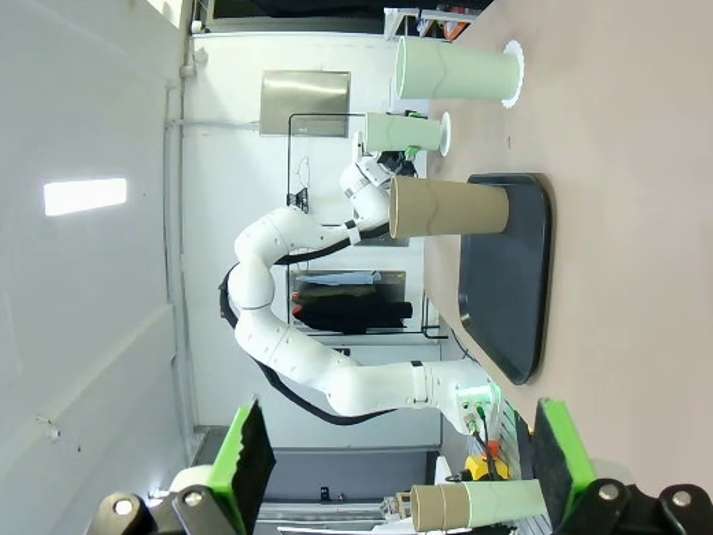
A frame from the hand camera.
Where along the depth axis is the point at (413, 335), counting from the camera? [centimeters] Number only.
447.6

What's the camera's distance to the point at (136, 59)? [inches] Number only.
126.1

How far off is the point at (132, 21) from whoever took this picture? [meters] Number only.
3.009

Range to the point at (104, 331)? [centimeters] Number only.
297.9

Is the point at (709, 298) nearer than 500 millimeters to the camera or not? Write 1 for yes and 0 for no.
1

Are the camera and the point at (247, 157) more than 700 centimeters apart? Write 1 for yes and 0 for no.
0

